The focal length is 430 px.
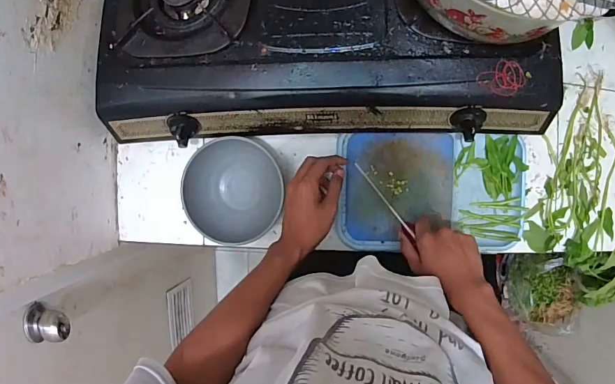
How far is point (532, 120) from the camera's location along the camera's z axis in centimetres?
58.9

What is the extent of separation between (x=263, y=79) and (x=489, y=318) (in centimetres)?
42.9

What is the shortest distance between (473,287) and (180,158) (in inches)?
20.33

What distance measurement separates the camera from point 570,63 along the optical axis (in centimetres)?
64.3

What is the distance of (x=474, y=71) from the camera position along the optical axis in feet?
1.776

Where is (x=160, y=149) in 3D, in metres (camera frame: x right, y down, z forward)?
(-0.259, -0.075, 0.724)

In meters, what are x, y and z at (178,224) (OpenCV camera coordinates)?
(-0.228, 0.055, 0.734)

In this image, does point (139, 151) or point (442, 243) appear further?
point (139, 151)

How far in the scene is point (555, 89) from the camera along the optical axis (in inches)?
20.94

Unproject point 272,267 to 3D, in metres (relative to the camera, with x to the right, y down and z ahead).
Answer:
(-0.046, 0.097, 0.549)

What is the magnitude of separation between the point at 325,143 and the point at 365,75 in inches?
5.90

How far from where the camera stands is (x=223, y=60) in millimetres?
576

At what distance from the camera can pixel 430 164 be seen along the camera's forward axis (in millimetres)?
650

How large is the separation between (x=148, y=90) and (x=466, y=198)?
52.4cm

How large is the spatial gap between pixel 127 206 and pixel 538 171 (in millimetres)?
726

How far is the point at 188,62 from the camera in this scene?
58.3cm

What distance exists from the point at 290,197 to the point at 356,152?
13.6 cm

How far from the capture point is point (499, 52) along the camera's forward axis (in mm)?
536

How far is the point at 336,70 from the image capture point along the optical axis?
0.563 m
